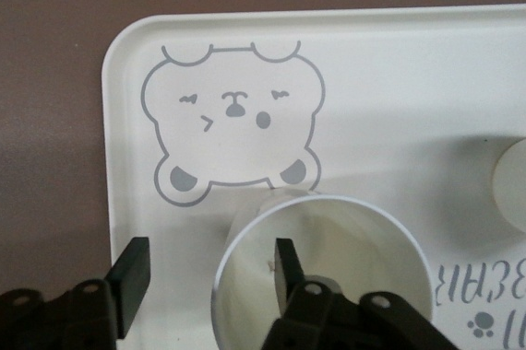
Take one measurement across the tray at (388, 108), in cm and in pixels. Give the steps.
Actual size ≈ 22.0 cm
Edge pixels: (108, 178), (490, 176)
Apparent size = √((490 - 108)² + (178 - 176)²) = 382 px
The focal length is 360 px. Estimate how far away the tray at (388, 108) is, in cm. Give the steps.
Distance from the camera = focal length · actual size / apparent size = 360 · 22.0 / 382 = 20.7 cm
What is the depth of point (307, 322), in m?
0.093
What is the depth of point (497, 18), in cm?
21.1
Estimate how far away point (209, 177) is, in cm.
20.1
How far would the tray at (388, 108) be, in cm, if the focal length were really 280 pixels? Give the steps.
Distance from the camera = focal length · actual size / apparent size = 280 · 22.0 / 382 = 16.1 cm
